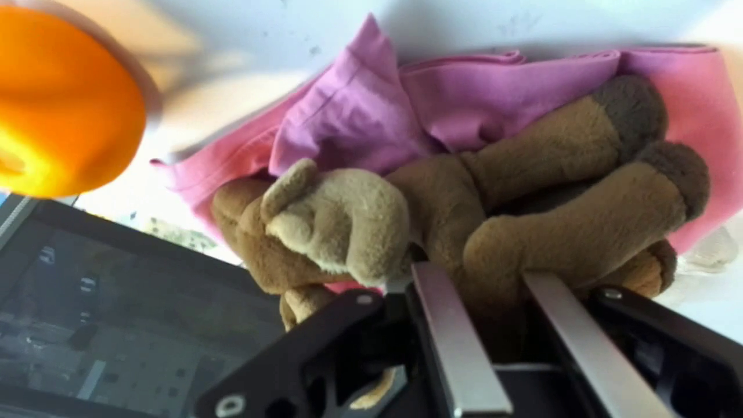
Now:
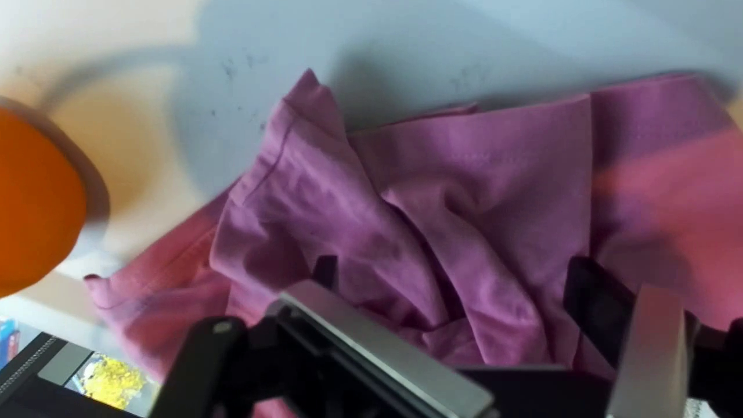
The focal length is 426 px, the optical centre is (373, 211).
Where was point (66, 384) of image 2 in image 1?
[74, 203]
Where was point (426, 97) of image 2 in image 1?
[473, 38]
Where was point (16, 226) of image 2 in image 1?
[105, 141]
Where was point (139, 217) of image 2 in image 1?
[190, 116]
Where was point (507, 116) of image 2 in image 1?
[544, 72]
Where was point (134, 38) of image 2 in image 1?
out of view
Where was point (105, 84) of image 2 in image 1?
out of view
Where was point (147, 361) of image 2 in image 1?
[211, 235]
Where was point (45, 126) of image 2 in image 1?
[95, 29]
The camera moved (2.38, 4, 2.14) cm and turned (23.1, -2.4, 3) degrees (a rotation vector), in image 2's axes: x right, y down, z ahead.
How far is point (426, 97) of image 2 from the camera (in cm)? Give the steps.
Match in image 1: (473, 38)
Lens distortion: small
Corrected for the turn = (473, 38) rotated by (-23.1, 2.4, -3) degrees = (480, 213)
Disparity in y = 213 - 97 = 116 px
Pixels from centre = 213 - 211 = 2 px
Depth = (focal length · move down - pixels from centre · move ahead) / disparity = (426 · 4 - 2 · 2.14) / 116 = (1704 - 4.28) / 116 = 1699.72 / 116 = 14.7 cm
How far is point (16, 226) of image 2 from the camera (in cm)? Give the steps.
Match in image 1: (105, 141)
Lens distortion: small
Corrected for the turn = (105, 141) rotated by (-23.1, 2.4, -3) degrees = (125, 329)
Disparity in x = 125 - 16 = 109 px
Pixels from centre = 125 - 373 = -248 px
Depth = (focal length · move right - pixels from centre · move ahead) / disparity = (426 · 2.38 - (-248) · 2.14) / 109 = (1013.88 - (-530.72)) / 109 = 1544.6 / 109 = 14.2 cm
